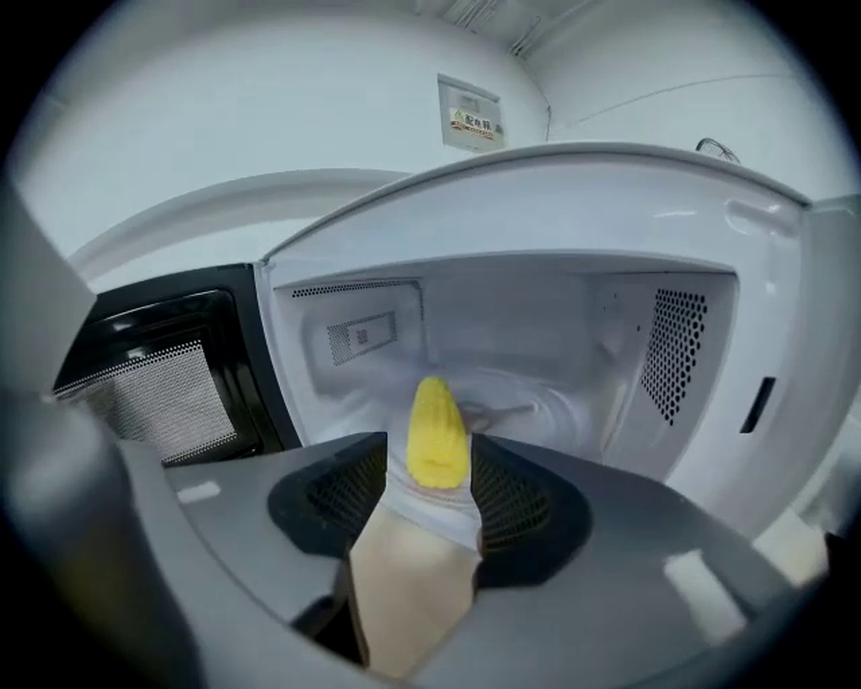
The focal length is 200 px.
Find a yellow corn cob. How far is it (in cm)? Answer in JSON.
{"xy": [439, 433], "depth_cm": 15.0}
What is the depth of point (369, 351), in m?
0.328
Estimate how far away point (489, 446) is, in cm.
8.2
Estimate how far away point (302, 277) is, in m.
0.132
